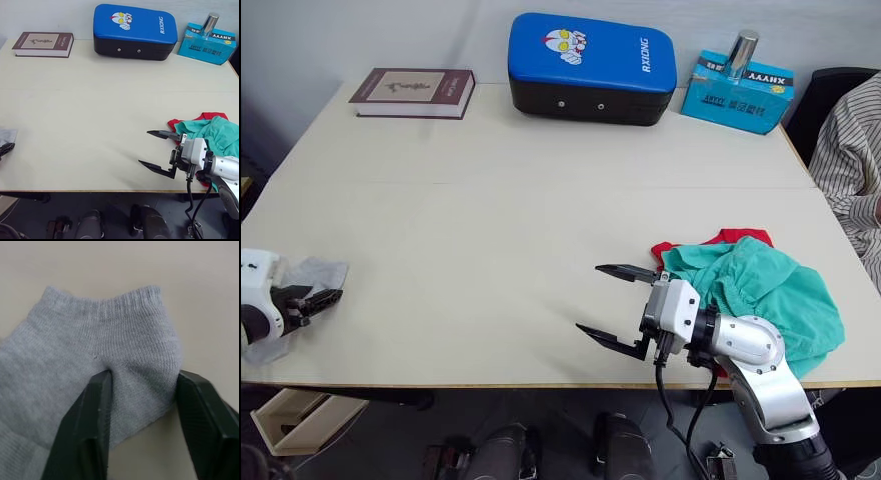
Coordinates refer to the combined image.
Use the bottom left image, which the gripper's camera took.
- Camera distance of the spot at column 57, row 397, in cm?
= 8.7
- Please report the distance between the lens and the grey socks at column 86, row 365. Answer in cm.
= 9.6
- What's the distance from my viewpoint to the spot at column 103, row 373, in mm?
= 88
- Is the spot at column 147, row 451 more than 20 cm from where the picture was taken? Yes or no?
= no
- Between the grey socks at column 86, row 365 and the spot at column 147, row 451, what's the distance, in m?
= 0.048
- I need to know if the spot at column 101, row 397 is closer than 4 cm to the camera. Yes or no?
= no
